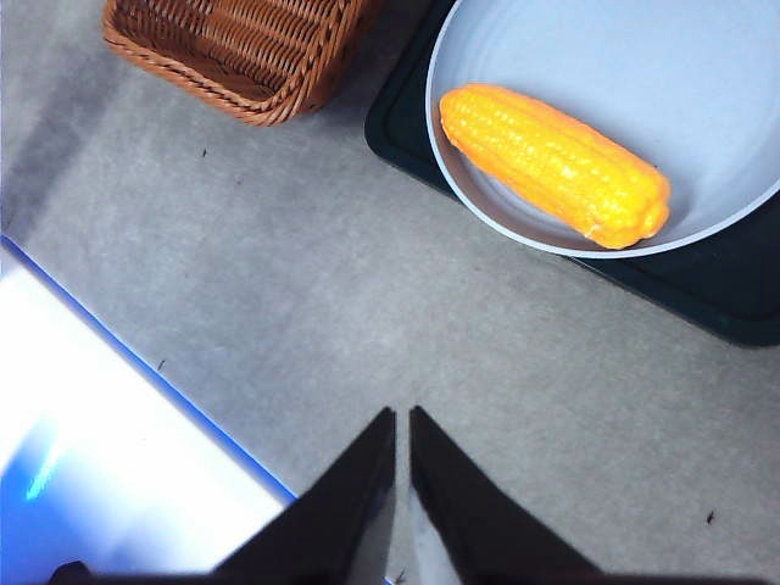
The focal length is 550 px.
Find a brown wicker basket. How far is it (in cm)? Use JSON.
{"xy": [238, 43], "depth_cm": 41.1}
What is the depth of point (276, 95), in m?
0.32
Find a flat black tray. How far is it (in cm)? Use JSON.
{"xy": [731, 285], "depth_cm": 26.8}
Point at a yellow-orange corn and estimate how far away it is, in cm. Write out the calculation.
Position in the image: (556, 163)
Edge pixels: (446, 94), (660, 228)
Apparent span = sqrt((660 - 446)^2 + (228 - 94)^2) = 252 px
Real span ≈ 13.4 cm
Distance = focal length * real span / apparent span = 550 * 13.4 / 252 = 29.2 cm
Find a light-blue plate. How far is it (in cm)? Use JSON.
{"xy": [684, 73], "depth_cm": 29.1}
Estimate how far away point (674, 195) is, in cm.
28.2
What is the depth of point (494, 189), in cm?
31.5
